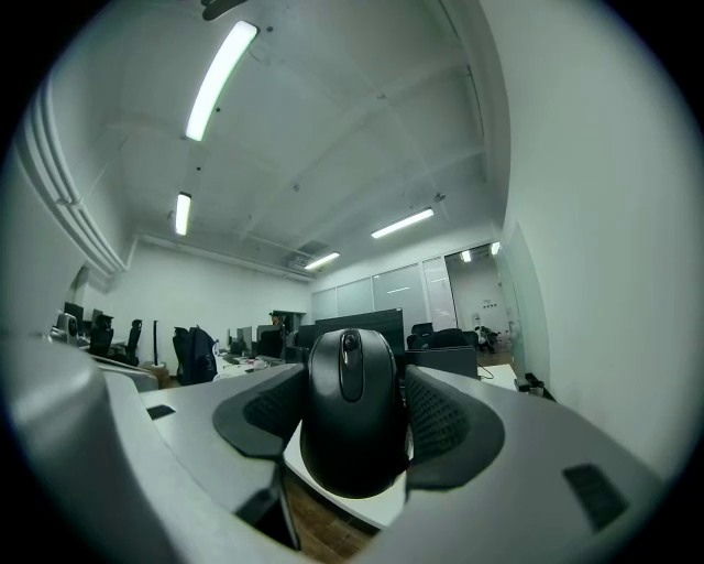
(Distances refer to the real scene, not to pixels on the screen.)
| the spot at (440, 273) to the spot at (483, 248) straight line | 1.1 m. |
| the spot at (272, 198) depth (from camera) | 3.0 m. |
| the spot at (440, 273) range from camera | 3.4 m. |
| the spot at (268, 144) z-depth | 2.1 m. |
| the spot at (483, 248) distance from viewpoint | 3.0 m. |
